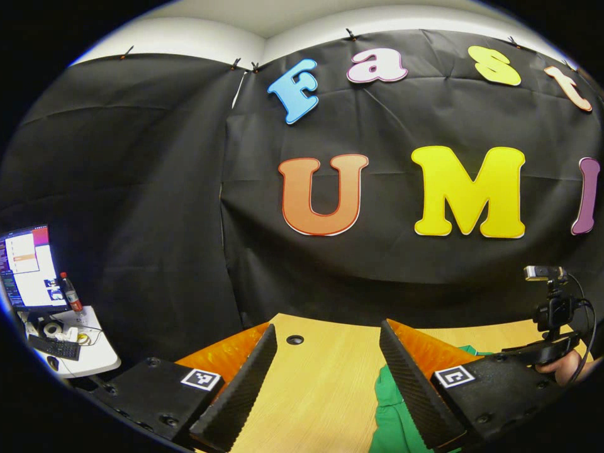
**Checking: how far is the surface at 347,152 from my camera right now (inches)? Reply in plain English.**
Relative to the camera, the surface at 347,152 sits at a depth of 20.4 in.

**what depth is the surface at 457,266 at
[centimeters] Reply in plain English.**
The surface at 457,266 is at a depth of 43.0 cm.

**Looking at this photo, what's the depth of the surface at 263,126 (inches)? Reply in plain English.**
The range from the camera to the surface at 263,126 is 24.4 in.

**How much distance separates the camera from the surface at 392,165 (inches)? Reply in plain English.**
Along the camera's viewing axis, the surface at 392,165 is 18.5 in out.

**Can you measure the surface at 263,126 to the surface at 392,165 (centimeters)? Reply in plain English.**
The segment joining the surface at 263,126 and the surface at 392,165 has a length of 45.9 cm.

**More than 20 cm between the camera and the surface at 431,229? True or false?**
True

